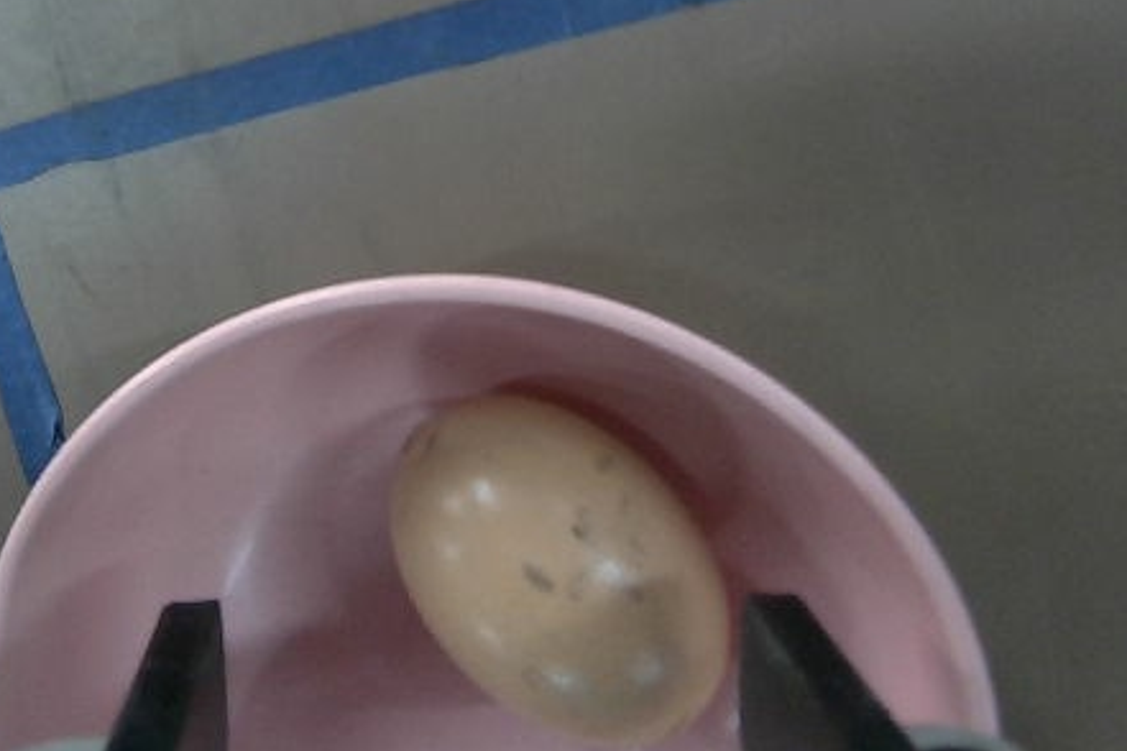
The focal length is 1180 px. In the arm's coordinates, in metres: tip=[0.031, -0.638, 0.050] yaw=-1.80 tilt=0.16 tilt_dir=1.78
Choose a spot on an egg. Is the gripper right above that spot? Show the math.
Egg: at (558, 568)
Where the gripper would land: (482, 611)
Error right in the image ≈ 0.011 m
Error up in the image ≈ 0.008 m
Image right, in the arm's axes = (cos(yaw), sin(yaw)) = (cos(-1.80), sin(-1.80)) = (-0.227, -0.974)
Image up, in the arm's axes = (-sin(yaw), cos(yaw)) = (0.974, -0.227)
Move = error right × image right + error up × image up = 0.011 × (-0.227, -0.974) + 0.008 × (0.974, -0.227) = (0.005, -0.013) m
New position = tip + move = (0.031, -0.638) + (0.005, -0.013) = (0.036, -0.651) m
Length of the move = √(0.005² + (-0.013)²) = 0.014 m
Lined up (within 0.02 m)? 0.014 < 0.02, so yes
